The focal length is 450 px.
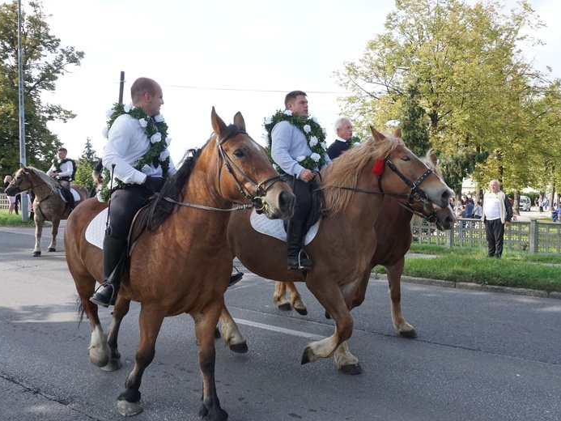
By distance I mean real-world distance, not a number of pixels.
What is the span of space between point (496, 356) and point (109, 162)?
4333mm

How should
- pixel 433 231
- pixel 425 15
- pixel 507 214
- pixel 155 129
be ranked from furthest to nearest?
pixel 425 15, pixel 433 231, pixel 507 214, pixel 155 129

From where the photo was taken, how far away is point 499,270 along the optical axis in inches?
339

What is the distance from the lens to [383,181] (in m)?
4.52

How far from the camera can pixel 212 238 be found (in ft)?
10.9

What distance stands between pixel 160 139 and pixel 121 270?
3.94ft

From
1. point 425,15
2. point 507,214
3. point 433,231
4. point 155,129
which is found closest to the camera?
point 155,129

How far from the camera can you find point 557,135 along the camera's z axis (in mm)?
24477

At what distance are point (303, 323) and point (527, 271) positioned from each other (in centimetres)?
511

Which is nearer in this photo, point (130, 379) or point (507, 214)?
point (130, 379)

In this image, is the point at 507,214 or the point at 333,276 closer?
the point at 333,276

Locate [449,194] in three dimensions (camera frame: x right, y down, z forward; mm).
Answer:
(1640, -153, 4334)

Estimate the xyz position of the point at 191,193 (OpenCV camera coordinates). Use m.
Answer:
(-0.68, -0.13, 3.43)

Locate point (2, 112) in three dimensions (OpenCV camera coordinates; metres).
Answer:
(-17.82, -6.24, 28.72)

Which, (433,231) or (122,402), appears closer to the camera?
(122,402)

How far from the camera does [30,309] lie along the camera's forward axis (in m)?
6.60

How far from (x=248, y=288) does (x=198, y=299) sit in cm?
487

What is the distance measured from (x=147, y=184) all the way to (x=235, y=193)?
3.66 feet

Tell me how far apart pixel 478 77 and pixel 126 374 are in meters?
23.1

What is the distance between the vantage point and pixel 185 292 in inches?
131

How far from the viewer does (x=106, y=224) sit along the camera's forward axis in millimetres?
3785

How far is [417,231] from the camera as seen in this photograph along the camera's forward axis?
15.5 metres

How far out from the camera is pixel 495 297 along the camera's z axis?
302 inches
